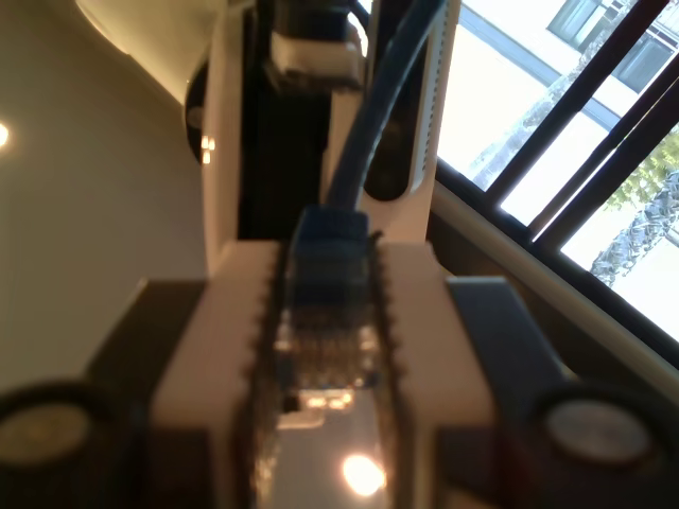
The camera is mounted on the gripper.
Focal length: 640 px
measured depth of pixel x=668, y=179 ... 2.262 meters.
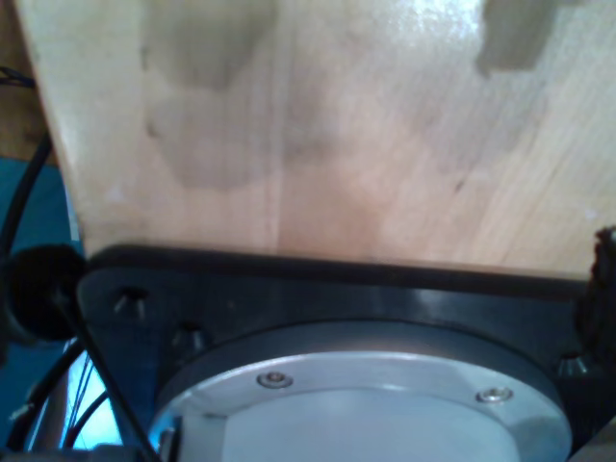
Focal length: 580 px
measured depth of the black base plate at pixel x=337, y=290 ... 0.134 meters.
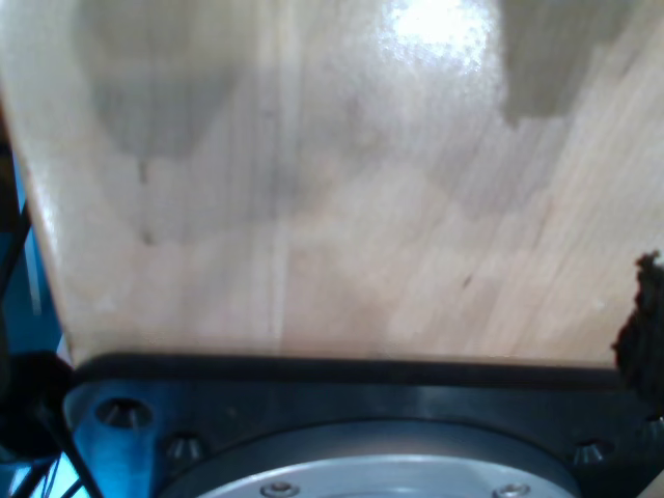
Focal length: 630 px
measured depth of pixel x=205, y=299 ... 0.124 meters.
